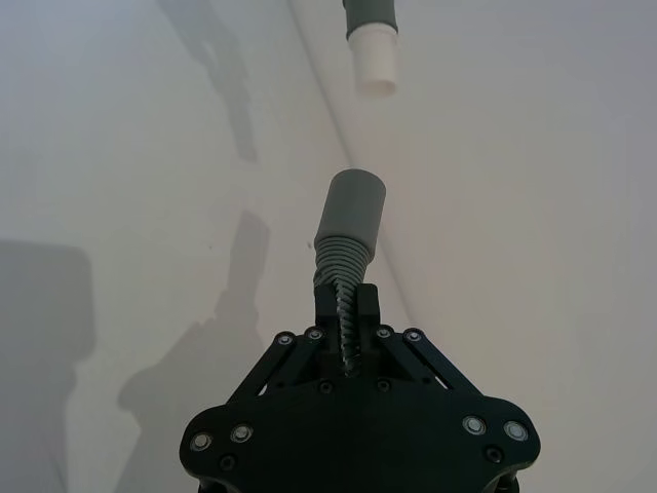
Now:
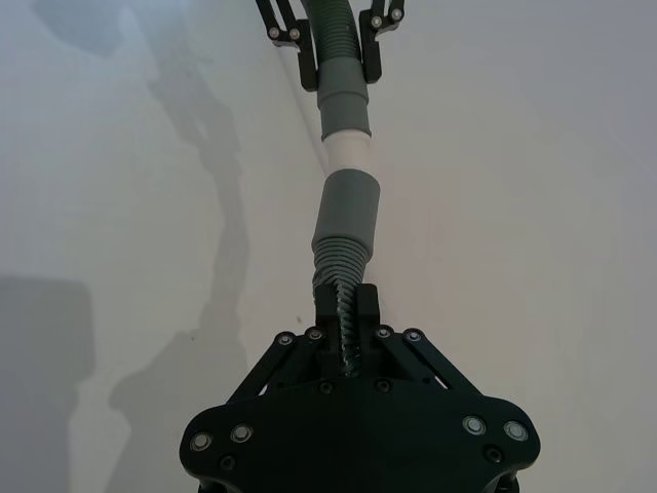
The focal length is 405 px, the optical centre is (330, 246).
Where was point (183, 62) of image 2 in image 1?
out of view
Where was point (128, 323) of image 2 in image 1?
[148, 230]
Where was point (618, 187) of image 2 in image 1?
[628, 125]
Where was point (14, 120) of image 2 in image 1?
[22, 18]
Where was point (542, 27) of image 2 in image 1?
out of view
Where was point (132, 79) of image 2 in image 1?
out of view
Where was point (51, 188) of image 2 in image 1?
[65, 92]
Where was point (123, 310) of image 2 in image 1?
[142, 218]
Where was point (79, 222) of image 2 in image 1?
[95, 128]
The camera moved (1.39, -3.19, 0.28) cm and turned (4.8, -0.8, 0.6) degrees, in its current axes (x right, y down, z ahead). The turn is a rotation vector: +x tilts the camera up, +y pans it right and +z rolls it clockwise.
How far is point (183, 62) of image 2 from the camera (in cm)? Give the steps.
Same point in image 1: out of view, so can't triangulate
Depth ≈ 28.9 cm
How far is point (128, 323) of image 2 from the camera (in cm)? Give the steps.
Same point in image 1: (148, 230)
Lens distortion: small
Corrected for the turn = (148, 230) rotated by (-4.8, 0.8, -0.6) degrees = (155, 266)
Shift in y = 266 - 323 = -57 px
Pixels from centre = 266 - 246 = 20 px
Depth = (focal length * move down - pixels from centre * move ahead) / shift = (405 * (-3.19) - 20 * 0.28) / (-57) = (-1291.95 - 5.6) / (-57) = -1297.55 / (-57) = 22.8 cm
